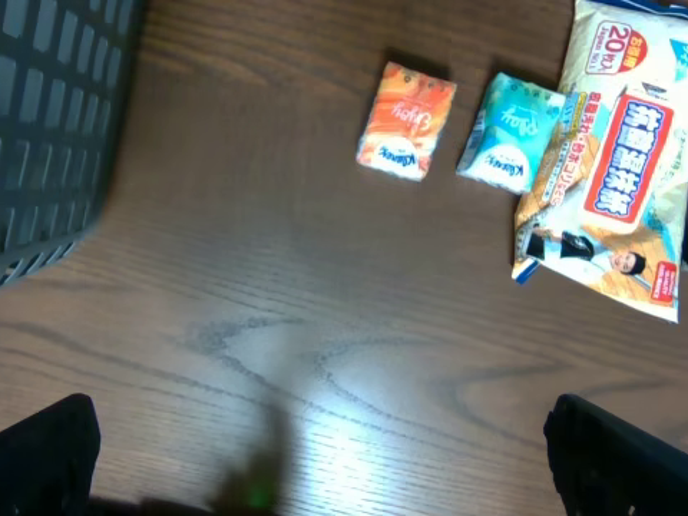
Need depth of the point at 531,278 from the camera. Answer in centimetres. 38.2
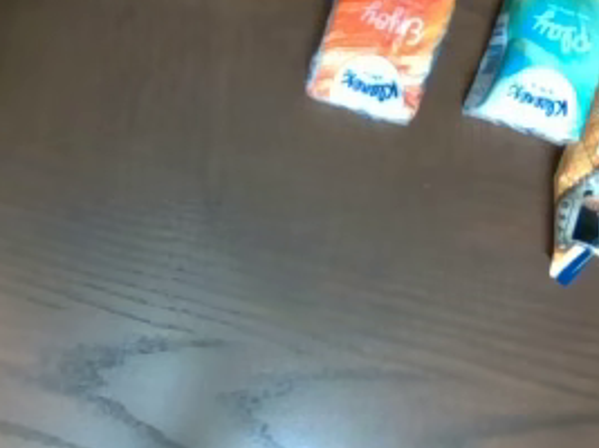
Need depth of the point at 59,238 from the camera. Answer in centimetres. 37.5
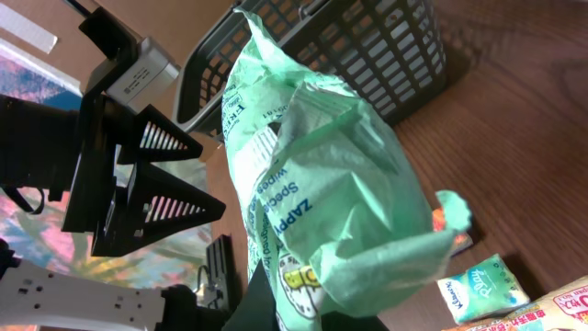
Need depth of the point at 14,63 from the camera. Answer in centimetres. 65.8
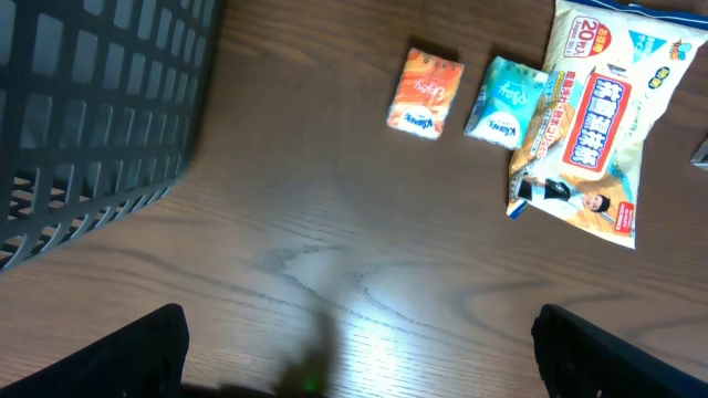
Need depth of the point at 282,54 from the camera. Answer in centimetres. 36.4
